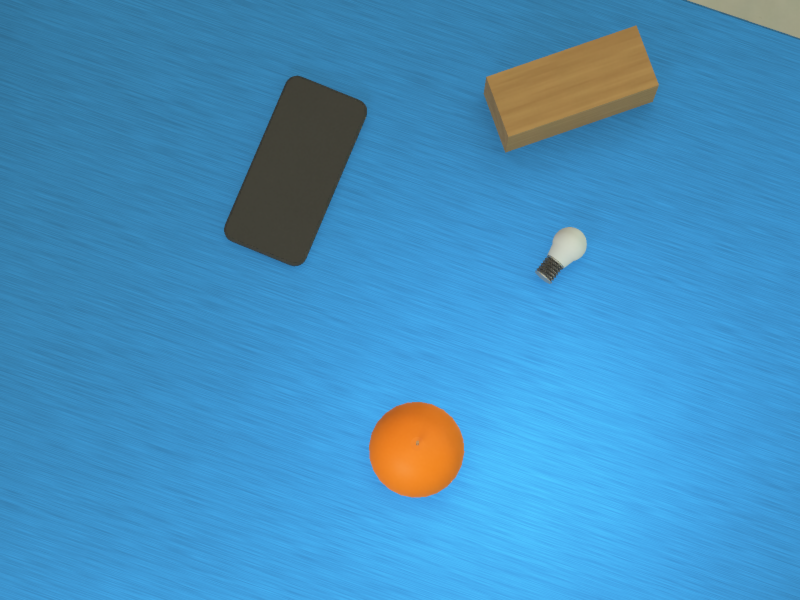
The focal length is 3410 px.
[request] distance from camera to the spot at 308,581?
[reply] approx. 8.8 ft
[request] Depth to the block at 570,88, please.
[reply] approx. 8.9 ft
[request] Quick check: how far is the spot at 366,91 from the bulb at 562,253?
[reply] approx. 0.7 ft
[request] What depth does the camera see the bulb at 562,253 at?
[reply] approx. 8.9 ft
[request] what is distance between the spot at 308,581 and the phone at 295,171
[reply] approx. 1.1 ft
